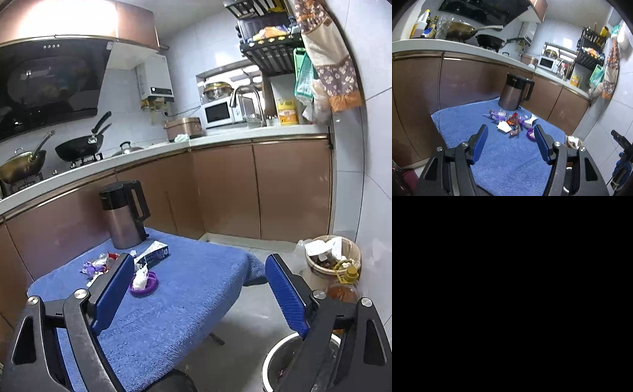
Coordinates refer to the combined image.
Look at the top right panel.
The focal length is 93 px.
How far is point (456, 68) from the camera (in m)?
0.376
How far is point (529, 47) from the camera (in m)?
1.703
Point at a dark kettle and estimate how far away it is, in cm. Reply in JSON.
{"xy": [514, 92], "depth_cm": 60.5}
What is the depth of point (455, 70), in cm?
38.0
